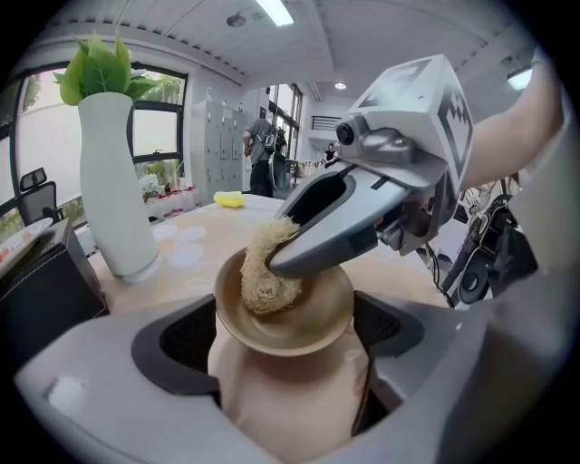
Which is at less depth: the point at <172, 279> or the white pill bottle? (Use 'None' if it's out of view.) None
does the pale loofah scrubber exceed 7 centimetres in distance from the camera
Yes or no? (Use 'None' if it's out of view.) Yes.
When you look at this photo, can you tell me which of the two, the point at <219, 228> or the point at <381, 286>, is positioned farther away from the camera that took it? point at <219, 228>
